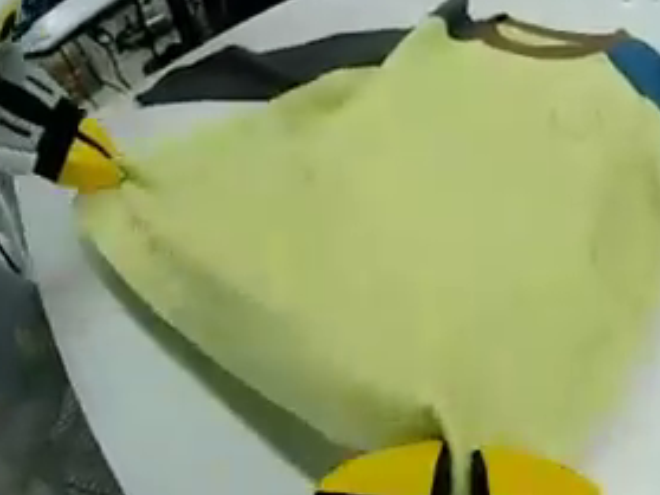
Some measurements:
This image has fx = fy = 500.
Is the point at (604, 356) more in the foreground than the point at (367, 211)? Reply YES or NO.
YES
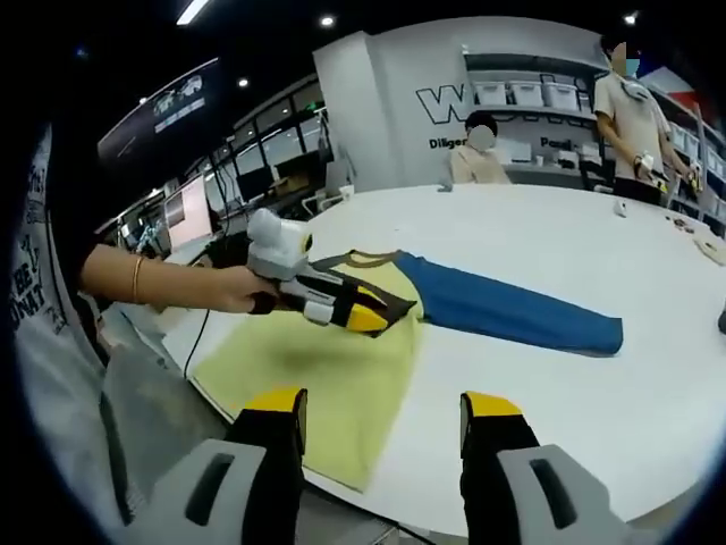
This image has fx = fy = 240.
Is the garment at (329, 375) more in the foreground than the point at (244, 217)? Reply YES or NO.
YES
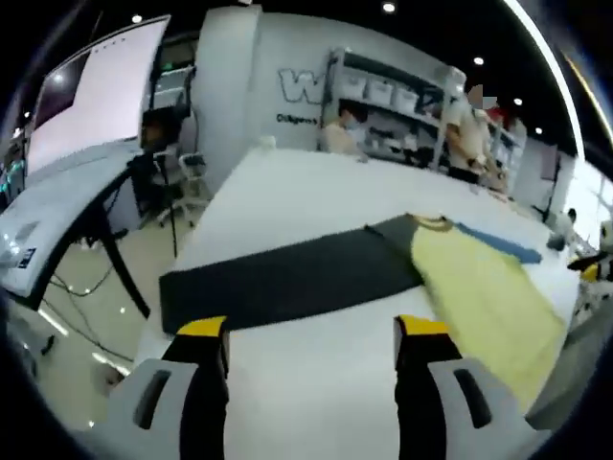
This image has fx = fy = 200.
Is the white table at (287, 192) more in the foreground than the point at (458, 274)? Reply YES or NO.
NO
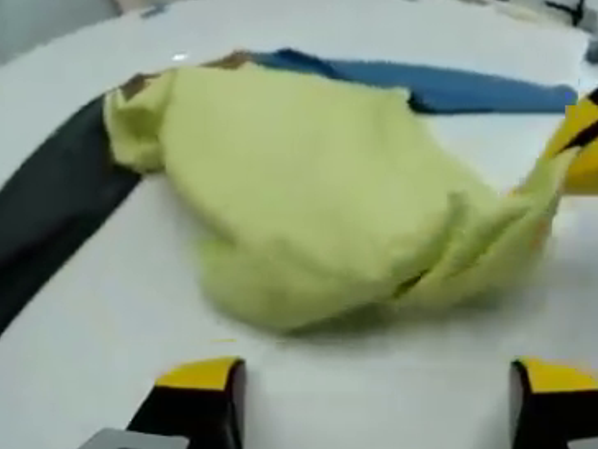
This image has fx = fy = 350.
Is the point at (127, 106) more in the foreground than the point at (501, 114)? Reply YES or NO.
YES
